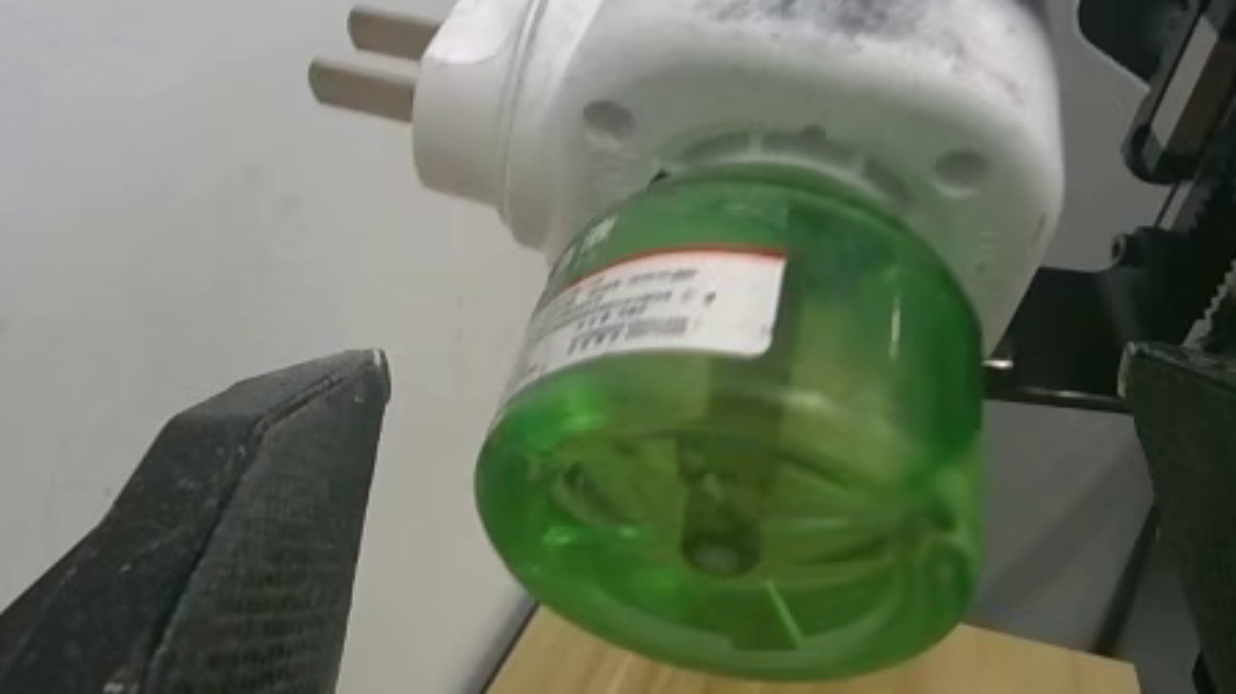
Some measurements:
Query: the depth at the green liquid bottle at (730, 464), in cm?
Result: 8.2 centimetres
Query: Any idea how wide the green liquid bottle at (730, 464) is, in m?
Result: 0.039 metres
